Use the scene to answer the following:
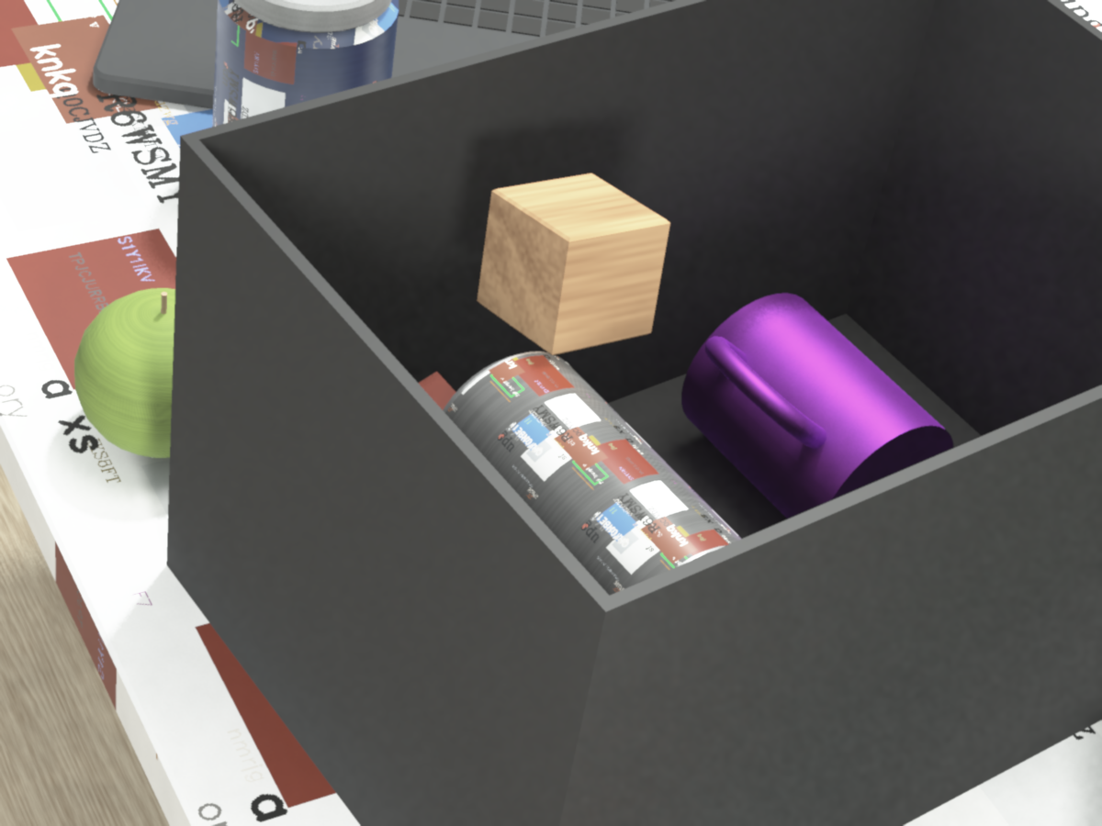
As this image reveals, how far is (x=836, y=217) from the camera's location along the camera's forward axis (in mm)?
1094

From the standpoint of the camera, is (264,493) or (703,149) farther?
(703,149)

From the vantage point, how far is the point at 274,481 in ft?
2.788

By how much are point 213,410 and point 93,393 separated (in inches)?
4.83

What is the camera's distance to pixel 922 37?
1.044 m

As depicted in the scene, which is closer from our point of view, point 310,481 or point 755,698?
point 755,698

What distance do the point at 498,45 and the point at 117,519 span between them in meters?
0.411

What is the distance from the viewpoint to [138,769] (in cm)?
195.3

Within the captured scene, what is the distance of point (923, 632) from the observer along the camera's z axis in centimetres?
81.7

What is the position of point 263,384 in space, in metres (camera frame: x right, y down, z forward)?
(-0.103, -0.010, 0.831)

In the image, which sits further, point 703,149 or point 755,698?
point 703,149

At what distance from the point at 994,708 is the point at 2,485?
1.454 metres

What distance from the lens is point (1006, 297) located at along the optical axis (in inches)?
41.47

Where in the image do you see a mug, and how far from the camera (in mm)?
(803, 407), 991 mm

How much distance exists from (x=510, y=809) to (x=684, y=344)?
362mm

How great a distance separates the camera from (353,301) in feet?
3.043

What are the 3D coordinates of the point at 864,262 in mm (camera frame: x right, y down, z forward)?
(153, -74, 1128)

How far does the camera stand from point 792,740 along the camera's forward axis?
80.9 centimetres
